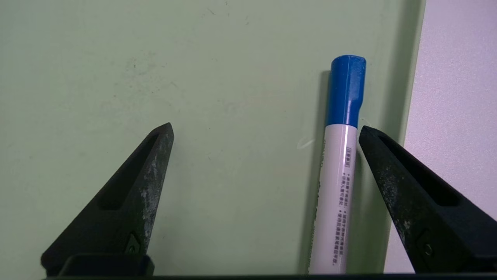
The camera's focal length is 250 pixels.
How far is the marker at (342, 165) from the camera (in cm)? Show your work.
Physical span ≈ 1.5 cm
Endpoints: (321, 163), (354, 167)
Span in the image = √((354 − 321)² + (167 − 163)²) = 33 px
Distance from the camera = focal length × physical span ÷ span in the image = 250 × 1.5 ÷ 33 = 11.4 cm
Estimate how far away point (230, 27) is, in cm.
15.1
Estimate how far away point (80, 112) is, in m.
0.140
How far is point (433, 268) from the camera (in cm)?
7.2
